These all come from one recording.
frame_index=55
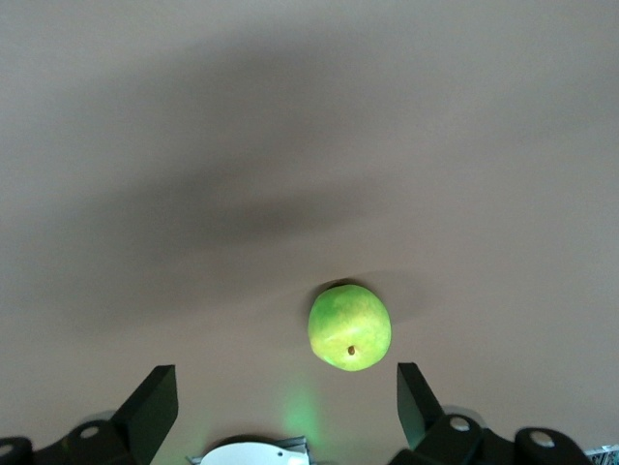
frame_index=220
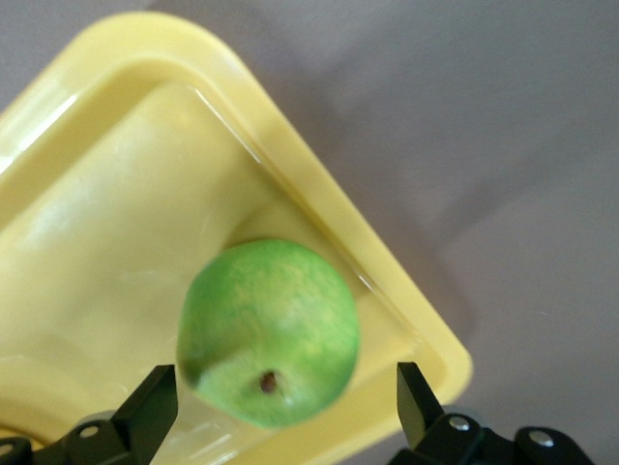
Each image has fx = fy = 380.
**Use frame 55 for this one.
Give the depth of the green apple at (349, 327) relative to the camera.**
It's 35 cm away.

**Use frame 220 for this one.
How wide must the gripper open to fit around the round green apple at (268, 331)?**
My estimate is 8 cm.

